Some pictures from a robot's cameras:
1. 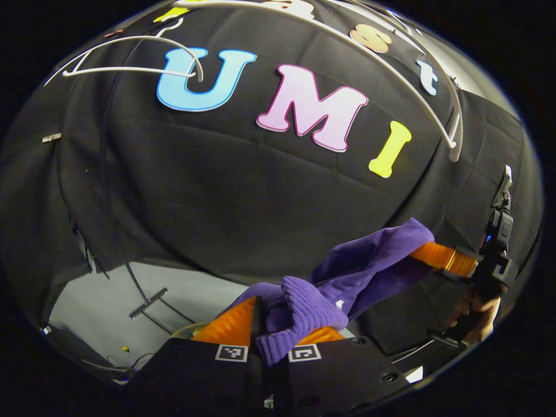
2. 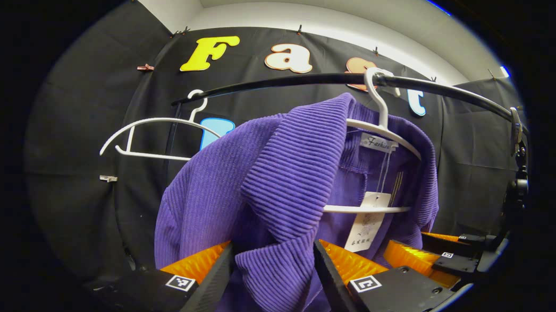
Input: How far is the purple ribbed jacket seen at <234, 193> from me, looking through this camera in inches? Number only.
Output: 4.9
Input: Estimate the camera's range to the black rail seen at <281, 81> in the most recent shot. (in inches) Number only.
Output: 9.2
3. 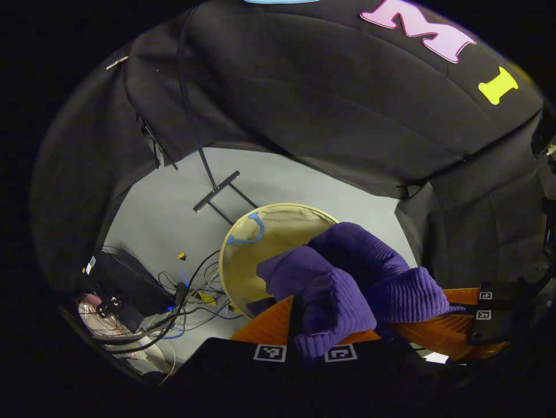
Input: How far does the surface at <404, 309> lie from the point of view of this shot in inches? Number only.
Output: 2.5
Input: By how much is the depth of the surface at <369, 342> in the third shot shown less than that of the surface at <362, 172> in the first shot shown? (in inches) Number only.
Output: 23.3
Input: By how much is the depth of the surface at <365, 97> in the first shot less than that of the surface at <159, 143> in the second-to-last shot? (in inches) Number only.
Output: 7.6
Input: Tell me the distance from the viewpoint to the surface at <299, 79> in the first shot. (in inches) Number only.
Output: 18.1
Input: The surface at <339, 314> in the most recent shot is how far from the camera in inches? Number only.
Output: 2.6
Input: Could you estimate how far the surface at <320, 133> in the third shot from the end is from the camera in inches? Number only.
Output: 23.0
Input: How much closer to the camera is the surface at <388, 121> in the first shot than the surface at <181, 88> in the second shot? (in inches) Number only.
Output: 6.7
